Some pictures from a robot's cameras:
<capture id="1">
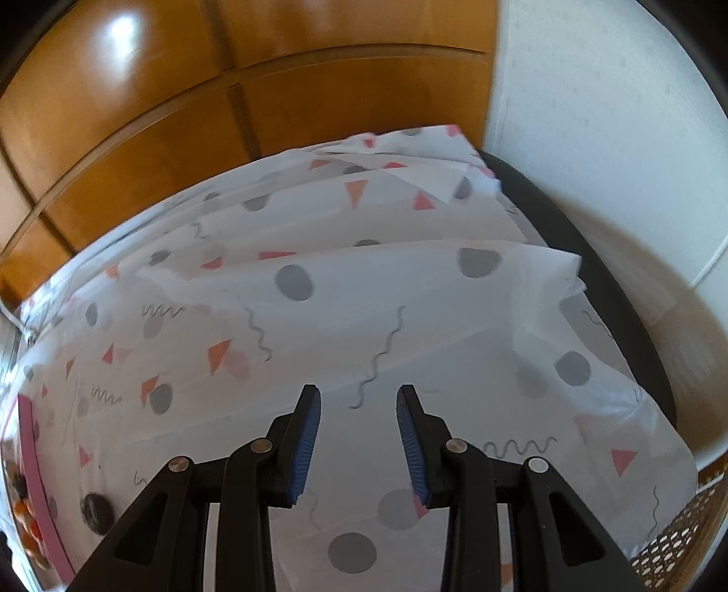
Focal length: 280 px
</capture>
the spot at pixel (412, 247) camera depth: 7.5 in.
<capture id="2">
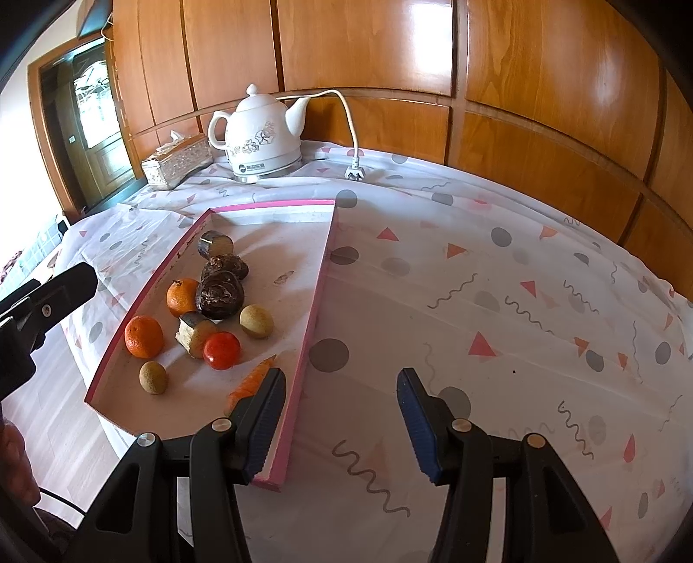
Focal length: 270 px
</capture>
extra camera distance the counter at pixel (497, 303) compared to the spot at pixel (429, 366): 1.8 in.
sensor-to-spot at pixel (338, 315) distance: 9.3 in.
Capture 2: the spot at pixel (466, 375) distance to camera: 7.6 in.
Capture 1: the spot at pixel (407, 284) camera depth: 7.8 in.
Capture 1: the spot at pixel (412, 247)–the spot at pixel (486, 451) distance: 6.0 in.
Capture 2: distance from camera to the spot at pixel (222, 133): 25.4 in.
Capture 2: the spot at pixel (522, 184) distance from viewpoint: 14.3 in.
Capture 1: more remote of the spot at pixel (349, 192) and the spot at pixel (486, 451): The spot at pixel (349, 192).
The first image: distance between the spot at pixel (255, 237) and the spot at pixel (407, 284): 6.7 in.
